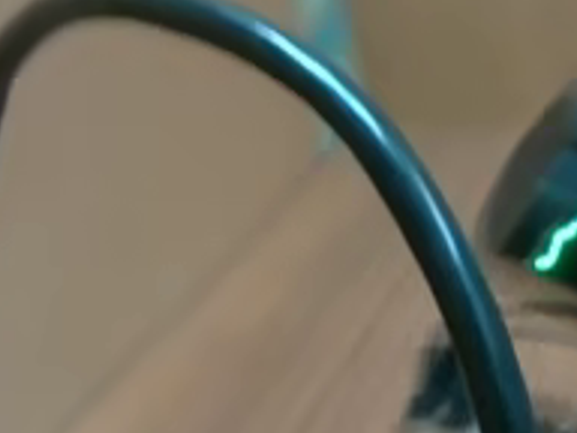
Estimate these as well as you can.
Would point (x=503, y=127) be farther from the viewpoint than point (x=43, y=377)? Yes.
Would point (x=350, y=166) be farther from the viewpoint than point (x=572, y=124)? Yes.
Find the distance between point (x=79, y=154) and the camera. 74.0 cm.
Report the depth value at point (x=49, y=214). 71.5 cm.
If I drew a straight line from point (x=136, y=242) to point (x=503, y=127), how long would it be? 43.7 cm.
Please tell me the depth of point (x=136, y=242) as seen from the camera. 79.7 cm.
